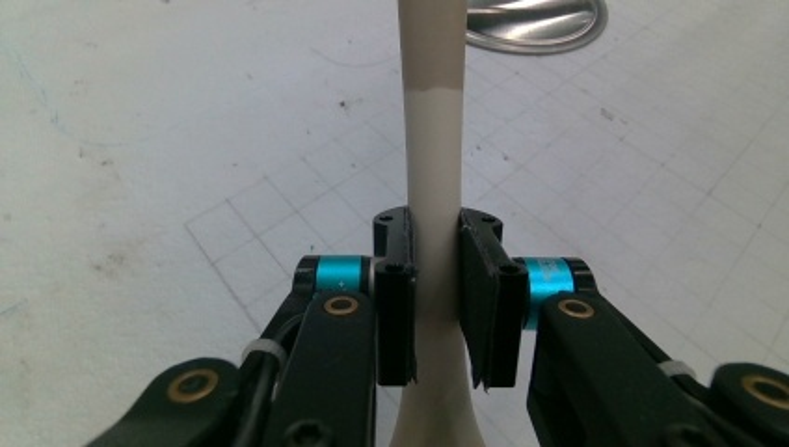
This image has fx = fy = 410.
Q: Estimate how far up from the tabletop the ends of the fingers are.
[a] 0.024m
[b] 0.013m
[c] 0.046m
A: c
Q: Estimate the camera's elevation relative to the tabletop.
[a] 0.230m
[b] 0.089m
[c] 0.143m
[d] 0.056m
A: c
